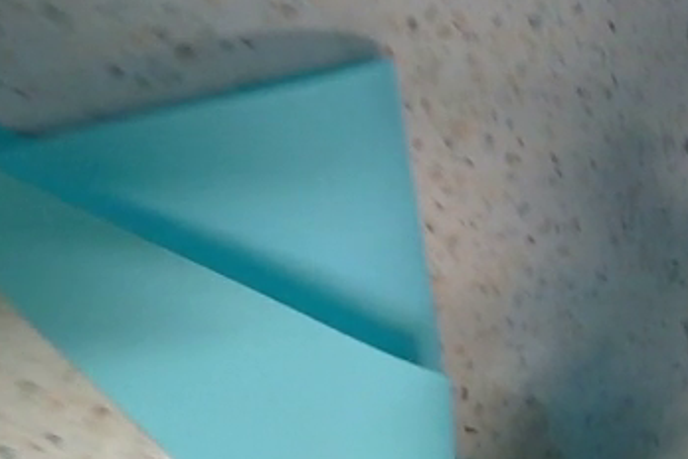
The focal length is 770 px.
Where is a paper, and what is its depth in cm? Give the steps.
Location: (214, 254)
Opposite edges: (140, 425), (404, 138)
Span in pixels = √((404 − 140)² + (425 − 138)²) = 390 px
Actual span ≈ 7.4 cm
Distance from the camera = focal length × actual span ÷ span in pixels = 770 × 7.4 ÷ 390 = 14.6 cm
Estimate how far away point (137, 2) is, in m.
0.121
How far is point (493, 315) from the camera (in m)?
0.185
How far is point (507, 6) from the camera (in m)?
0.170
